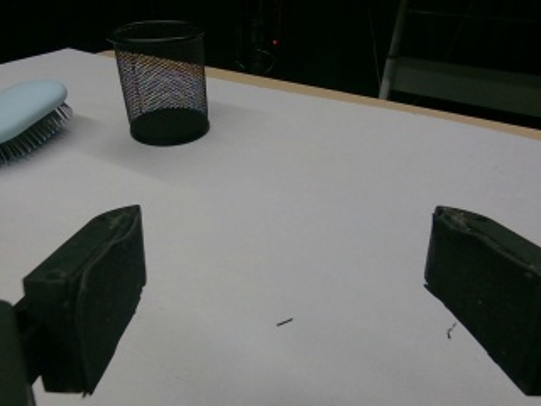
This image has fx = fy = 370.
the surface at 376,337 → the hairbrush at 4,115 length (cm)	34.6
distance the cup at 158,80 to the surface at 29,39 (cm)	123.3
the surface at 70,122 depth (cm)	39.4
